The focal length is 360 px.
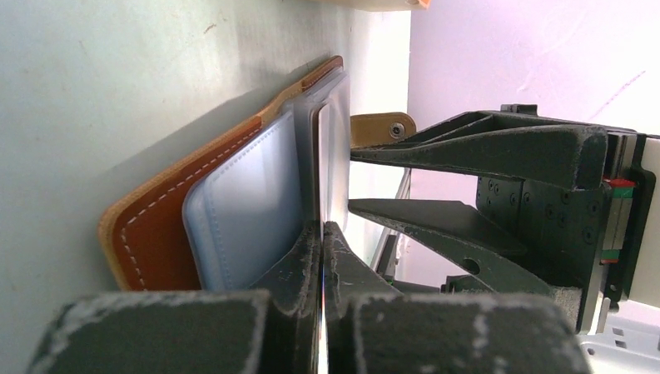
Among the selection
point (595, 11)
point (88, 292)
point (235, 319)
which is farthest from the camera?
point (595, 11)

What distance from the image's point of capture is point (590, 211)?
0.129 meters

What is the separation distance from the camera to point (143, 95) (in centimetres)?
7.5

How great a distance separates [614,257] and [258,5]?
153 mm

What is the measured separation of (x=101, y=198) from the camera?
68 mm

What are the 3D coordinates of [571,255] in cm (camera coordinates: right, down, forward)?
(9.4, 2.7, 13.9)

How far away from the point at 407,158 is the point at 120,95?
0.445 ft

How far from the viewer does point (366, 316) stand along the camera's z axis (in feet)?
0.107

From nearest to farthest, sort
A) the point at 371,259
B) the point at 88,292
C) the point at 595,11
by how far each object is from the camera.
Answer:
the point at 88,292
the point at 371,259
the point at 595,11

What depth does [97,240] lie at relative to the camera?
0.223 feet

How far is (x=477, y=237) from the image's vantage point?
0.168 metres

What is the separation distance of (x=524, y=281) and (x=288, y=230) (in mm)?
98

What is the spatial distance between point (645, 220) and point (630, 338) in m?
0.269

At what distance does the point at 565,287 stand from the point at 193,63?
144mm

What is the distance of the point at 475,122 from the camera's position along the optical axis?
7.38 inches

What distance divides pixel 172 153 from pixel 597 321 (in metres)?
0.157

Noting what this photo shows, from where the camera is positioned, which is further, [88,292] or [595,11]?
[595,11]

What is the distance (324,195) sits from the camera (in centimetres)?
14.7

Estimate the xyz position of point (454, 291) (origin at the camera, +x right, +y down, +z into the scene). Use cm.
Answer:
(12.7, 10.7, 36.8)

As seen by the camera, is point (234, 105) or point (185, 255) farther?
point (234, 105)

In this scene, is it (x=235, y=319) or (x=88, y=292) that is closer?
(x=235, y=319)

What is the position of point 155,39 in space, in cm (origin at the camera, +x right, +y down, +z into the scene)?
(-3.8, -3.2, 7.7)

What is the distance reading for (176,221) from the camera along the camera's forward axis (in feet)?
0.257
